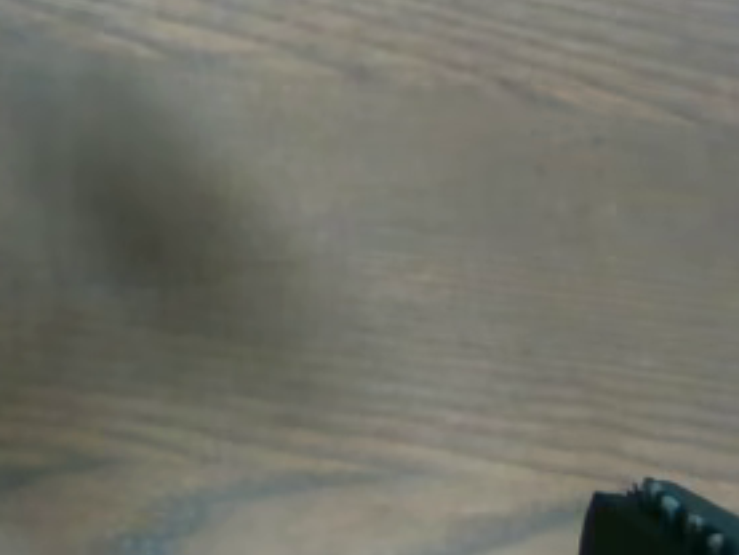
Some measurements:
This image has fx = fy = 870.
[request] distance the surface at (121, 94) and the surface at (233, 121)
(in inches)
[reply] About 2.0 in
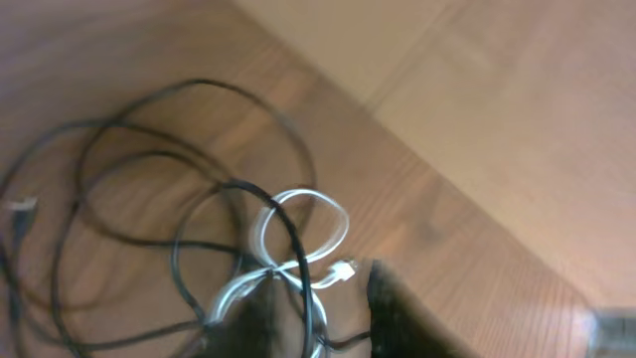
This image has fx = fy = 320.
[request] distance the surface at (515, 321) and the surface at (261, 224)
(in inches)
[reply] About 12.4 in
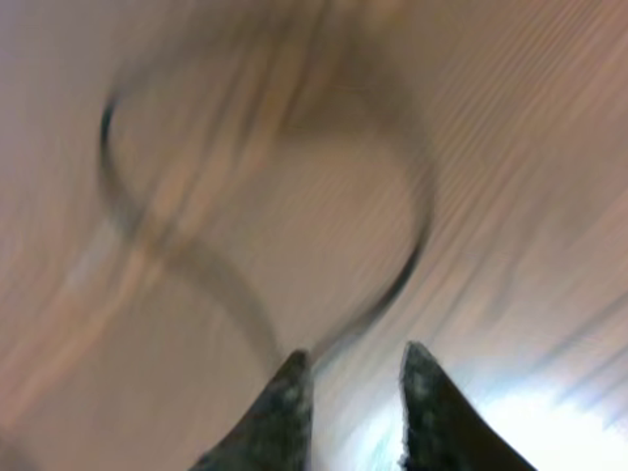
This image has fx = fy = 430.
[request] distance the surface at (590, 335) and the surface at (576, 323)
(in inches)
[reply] About 0.4 in
